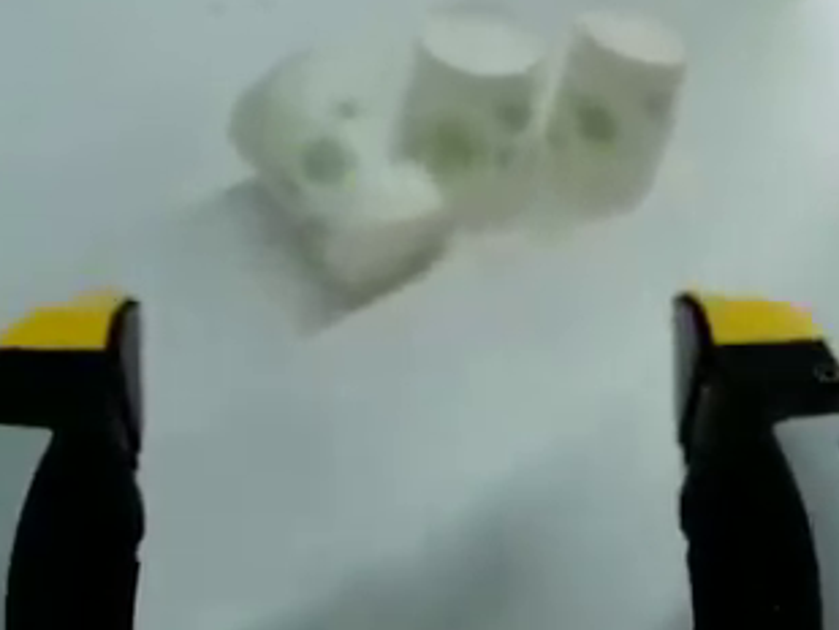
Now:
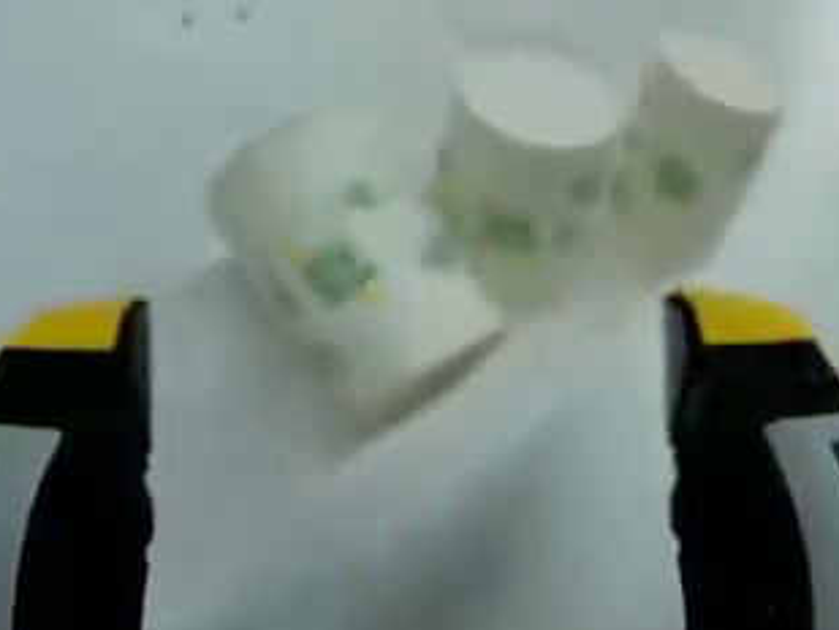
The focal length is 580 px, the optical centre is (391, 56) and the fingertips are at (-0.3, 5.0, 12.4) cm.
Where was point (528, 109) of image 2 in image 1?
[509, 86]
